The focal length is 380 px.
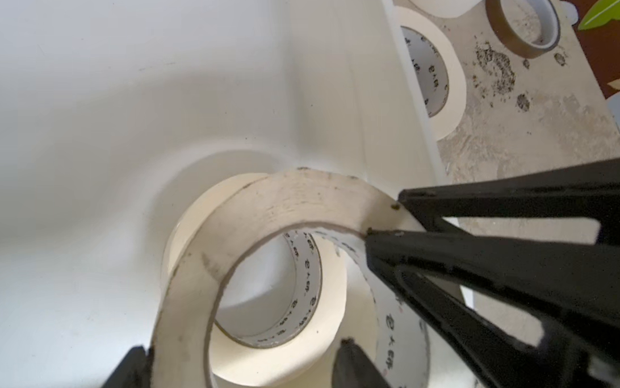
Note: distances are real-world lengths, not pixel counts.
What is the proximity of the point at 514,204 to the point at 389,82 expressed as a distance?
0.14 meters

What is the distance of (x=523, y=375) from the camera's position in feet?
0.42

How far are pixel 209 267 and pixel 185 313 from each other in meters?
0.01

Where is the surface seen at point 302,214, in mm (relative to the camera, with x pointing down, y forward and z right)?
(6, 142, -4)

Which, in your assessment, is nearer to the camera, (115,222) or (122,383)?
(122,383)

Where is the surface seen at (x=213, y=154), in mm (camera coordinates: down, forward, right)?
(-28, 273, -72)

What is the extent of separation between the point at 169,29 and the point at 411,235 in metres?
0.24

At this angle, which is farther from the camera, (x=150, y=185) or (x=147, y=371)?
(x=150, y=185)

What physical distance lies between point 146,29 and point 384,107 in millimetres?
183

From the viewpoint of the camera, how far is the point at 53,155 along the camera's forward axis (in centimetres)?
22.4

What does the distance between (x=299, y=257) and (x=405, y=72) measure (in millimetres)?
137

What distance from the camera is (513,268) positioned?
0.353 feet

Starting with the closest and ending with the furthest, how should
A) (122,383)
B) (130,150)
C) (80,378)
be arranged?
(122,383) → (80,378) → (130,150)

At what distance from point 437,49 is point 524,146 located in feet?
0.49

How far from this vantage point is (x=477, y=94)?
16.32 inches

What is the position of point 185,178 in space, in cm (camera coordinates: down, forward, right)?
(-1.1, 26.1, -8.9)

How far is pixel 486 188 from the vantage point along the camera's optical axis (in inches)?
5.50

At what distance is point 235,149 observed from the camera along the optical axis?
281 mm

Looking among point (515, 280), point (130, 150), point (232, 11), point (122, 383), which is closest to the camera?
point (122, 383)

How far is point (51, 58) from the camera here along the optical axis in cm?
23.2

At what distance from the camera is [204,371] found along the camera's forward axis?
0.12 m

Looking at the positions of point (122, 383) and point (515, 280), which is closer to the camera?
point (122, 383)

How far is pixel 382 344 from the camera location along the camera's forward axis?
17.7 centimetres
